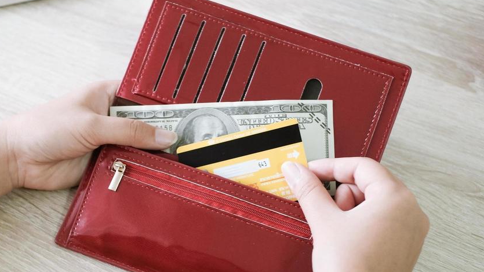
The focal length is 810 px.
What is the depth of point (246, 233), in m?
0.531
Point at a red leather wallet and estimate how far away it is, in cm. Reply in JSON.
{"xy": [217, 207], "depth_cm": 53.4}
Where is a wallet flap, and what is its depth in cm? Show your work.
Pixel: (261, 67)
Endpoints: (141, 39), (399, 103)
Size in the image = √((399 - 141)² + (103 - 39)²) = 266 px
Physical size ≈ 18.2 cm
Distance from the camera = focal length × physical size / size in the image = 810 × 18.2 / 266 = 55.4 cm
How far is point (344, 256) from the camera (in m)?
0.500
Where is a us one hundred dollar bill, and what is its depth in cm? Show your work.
Pixel: (239, 121)
Endpoints: (110, 114), (333, 125)
Size in the image = √((333 - 110)² + (125 - 114)²) = 223 px
Physical size ≈ 15.1 cm
Distance from the camera = focal length × physical size / size in the image = 810 × 15.1 / 223 = 54.8 cm
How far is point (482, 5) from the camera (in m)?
0.622
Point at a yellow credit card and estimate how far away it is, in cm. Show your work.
Pixel: (250, 156)
Endpoints: (179, 158), (303, 154)
Size in the image = √((303 - 179)² + (158 - 154)²) = 124 px
Physical size ≈ 8.3 cm
Distance from the camera = focal length × physical size / size in the image = 810 × 8.3 / 124 = 54.2 cm
